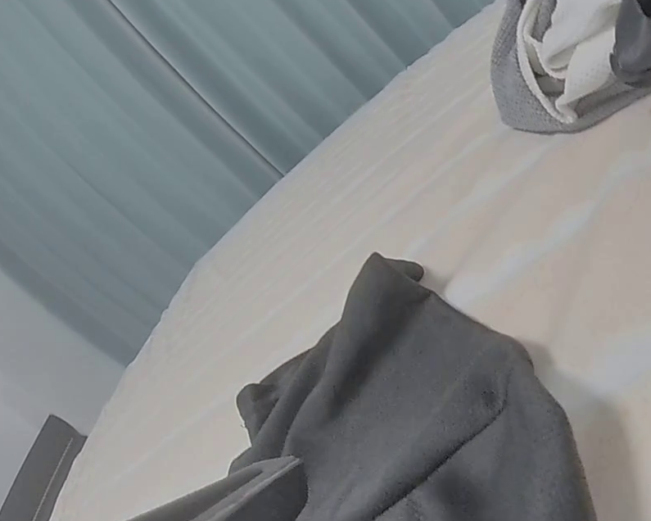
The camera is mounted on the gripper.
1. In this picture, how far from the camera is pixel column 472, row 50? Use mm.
~557 mm
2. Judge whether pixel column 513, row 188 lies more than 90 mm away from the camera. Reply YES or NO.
YES
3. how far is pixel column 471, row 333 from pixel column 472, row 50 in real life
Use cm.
~55 cm
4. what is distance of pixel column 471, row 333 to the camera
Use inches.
~6 in
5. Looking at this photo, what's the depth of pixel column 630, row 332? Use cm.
~10 cm
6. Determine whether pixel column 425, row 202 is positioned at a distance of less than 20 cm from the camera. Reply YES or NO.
NO
